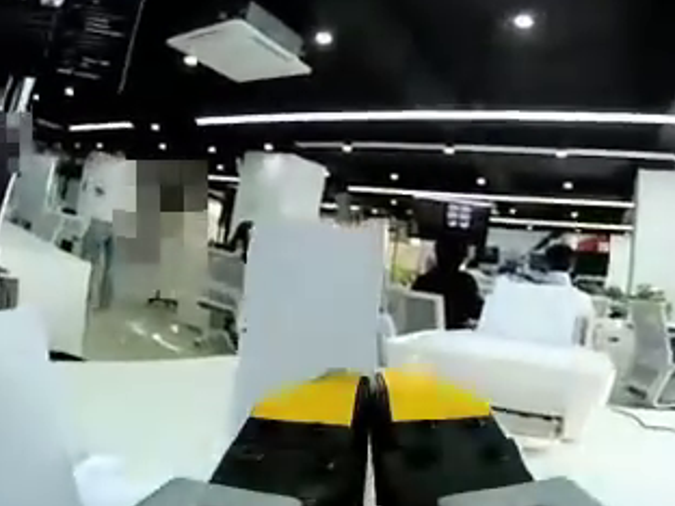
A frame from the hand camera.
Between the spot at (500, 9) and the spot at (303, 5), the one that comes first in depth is the spot at (500, 9).
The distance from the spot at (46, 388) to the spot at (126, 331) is 378 centimetres.
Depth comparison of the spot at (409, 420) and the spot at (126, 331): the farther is the spot at (126, 331).
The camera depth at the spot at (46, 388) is 37 centimetres.
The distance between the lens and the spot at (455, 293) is 279 centimetres.
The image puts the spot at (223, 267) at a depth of 375 centimetres.
